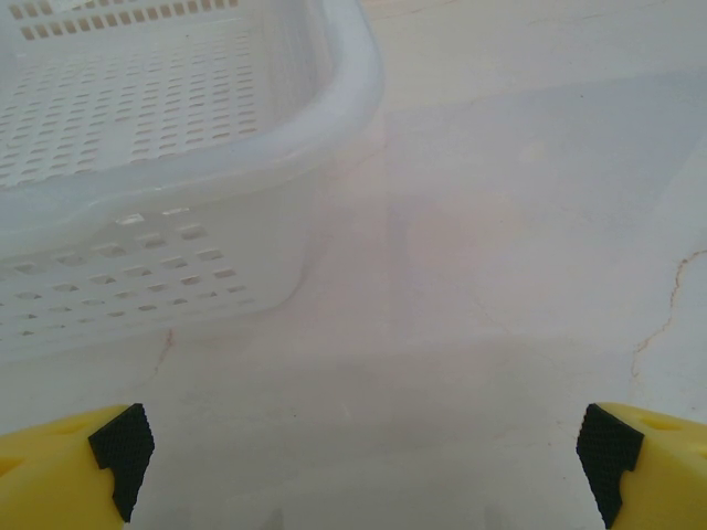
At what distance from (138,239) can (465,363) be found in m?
0.119

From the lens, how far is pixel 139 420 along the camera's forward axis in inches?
3.64

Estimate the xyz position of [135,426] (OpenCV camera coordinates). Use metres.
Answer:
(-0.046, 0.034, 0.091)

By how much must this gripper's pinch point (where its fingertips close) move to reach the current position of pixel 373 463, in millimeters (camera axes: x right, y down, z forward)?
(5, 31, 50)

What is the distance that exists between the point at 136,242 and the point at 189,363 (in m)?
0.083

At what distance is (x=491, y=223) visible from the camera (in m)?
0.203

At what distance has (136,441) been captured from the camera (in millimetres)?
91

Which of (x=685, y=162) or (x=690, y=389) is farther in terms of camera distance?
(x=685, y=162)

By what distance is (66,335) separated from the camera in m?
0.154

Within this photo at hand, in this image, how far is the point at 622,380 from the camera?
154 mm

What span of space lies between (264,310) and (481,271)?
9.4cm

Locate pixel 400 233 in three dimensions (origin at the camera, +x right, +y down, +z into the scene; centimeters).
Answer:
(2.2, -1.4, 20.3)

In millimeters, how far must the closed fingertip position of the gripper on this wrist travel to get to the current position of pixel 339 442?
61

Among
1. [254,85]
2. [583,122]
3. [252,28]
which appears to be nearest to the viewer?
[583,122]

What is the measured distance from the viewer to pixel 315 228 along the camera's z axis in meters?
0.209

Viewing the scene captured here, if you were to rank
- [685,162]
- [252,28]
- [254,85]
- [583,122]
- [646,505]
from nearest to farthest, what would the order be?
[646,505] < [685,162] < [583,122] < [254,85] < [252,28]

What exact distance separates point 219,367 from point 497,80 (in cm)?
23.9

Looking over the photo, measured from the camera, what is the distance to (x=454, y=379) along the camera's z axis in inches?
6.25

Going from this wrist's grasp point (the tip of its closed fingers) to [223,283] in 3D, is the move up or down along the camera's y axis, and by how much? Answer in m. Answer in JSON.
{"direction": "up", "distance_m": 0.029}

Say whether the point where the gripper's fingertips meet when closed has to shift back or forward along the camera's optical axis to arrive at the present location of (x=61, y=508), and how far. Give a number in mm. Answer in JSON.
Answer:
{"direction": "back", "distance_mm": 24}

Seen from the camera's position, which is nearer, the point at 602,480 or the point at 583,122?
the point at 602,480

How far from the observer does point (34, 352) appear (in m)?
0.168

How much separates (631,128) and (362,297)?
181 mm

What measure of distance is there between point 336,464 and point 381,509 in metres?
0.020

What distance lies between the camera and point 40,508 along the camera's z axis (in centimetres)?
6.5

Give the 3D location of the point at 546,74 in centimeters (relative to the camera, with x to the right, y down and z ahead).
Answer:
(12.3, -12.2, 27.6)

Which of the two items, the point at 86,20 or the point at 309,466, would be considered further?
the point at 86,20
